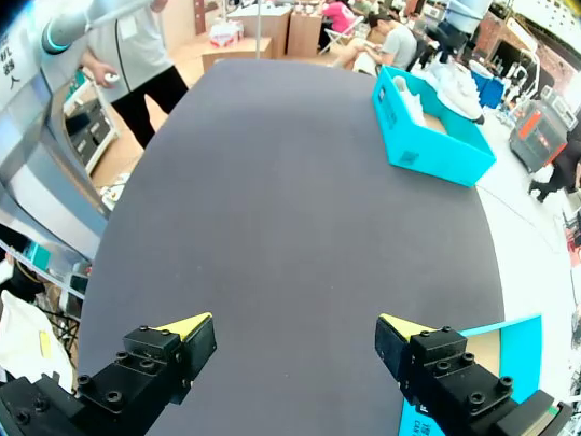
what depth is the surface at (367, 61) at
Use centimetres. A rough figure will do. 158 centimetres.
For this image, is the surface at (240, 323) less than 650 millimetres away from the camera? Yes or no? Yes.
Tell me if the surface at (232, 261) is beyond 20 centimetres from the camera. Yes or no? Yes.
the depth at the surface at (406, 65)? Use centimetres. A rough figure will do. 139 centimetres.
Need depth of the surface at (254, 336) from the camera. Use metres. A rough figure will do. 0.32 metres.
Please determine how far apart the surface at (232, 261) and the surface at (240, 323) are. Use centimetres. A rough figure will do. 11 centimetres.
